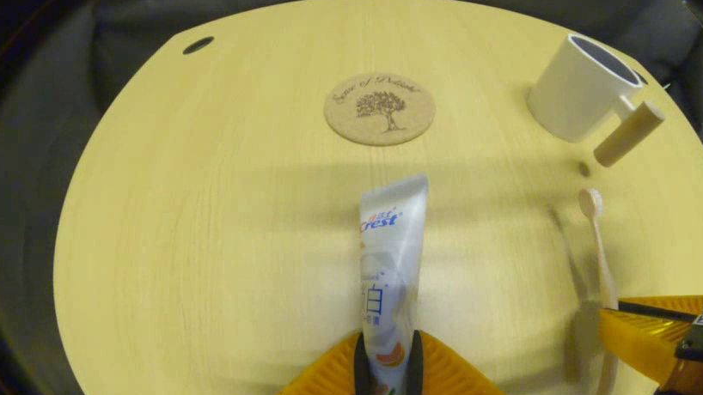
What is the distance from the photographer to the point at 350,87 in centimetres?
24.9

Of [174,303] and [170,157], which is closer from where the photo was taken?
[174,303]

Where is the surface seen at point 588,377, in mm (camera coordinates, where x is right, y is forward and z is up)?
(185, 108, -160)

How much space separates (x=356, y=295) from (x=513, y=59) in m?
0.37

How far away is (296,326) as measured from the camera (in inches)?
6.23

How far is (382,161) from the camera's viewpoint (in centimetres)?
20.8

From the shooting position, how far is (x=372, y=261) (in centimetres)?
11.4

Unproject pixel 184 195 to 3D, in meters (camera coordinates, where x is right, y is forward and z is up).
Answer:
(-0.149, 0.213, 0.006)

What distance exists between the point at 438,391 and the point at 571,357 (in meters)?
0.15

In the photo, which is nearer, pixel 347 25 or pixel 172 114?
pixel 172 114

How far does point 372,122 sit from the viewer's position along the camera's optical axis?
225mm

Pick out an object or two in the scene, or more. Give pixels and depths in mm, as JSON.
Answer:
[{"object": "brush", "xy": [600, 252], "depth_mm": 130}, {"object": "cup", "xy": [580, 89], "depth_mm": 152}, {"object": "white toothpaste tube", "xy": [389, 252], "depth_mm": 113}, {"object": "round cork coaster", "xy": [378, 109], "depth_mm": 231}, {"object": "light wooden desktop", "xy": [201, 236], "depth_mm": 193}]

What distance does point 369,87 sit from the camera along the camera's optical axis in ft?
0.81

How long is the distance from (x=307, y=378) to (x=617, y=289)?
0.25m

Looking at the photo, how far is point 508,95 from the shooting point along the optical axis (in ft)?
0.79

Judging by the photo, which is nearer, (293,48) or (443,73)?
(443,73)

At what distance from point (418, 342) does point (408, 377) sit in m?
0.03

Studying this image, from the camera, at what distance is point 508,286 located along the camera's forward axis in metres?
0.16
